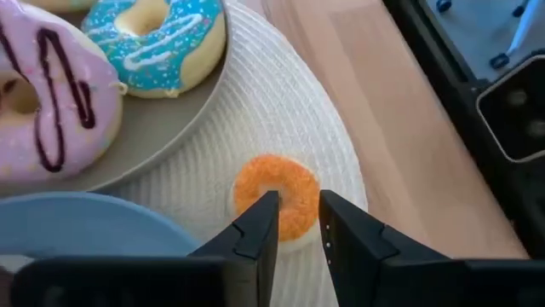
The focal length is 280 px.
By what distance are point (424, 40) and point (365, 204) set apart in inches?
5.21

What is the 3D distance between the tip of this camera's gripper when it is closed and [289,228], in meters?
0.020

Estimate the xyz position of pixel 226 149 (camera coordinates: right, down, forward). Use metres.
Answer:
(-0.029, -0.004, 0.163)

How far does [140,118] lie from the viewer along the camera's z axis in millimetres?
162

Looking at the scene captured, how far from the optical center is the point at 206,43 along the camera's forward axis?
0.509ft

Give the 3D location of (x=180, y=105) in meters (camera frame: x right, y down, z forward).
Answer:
(-0.056, -0.031, 0.164)

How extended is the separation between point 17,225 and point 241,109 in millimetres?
123

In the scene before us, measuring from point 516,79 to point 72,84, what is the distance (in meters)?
0.216

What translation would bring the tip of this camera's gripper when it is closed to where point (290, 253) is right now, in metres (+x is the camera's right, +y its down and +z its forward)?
(-0.002, 0.030, 0.030)

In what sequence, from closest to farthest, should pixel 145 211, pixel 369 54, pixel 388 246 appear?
1. pixel 388 246
2. pixel 145 211
3. pixel 369 54

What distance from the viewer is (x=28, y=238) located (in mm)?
126

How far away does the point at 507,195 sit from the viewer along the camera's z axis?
0.152 m

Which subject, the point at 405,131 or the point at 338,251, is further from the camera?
the point at 405,131

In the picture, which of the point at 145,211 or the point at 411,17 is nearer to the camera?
the point at 145,211

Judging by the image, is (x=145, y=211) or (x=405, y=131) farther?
(x=405, y=131)

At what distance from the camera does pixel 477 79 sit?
7.03 inches

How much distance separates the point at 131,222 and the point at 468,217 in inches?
6.88

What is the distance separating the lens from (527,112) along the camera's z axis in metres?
0.137

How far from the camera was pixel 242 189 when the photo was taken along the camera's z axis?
0.135m

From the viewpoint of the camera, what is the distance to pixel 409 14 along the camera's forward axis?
20.8cm

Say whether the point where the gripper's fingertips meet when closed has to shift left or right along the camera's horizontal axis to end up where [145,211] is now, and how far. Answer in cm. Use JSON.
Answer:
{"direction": "left", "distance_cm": 6.7}

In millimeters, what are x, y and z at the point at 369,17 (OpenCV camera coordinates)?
(74, -109, 215)

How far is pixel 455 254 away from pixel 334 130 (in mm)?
93

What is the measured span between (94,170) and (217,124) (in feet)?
0.232

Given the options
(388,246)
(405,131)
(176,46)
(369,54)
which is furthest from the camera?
(369,54)

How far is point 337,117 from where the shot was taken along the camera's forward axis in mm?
174

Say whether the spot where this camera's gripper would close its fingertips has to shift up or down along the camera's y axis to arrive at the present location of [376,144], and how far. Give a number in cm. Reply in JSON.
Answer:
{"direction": "up", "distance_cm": 2.6}
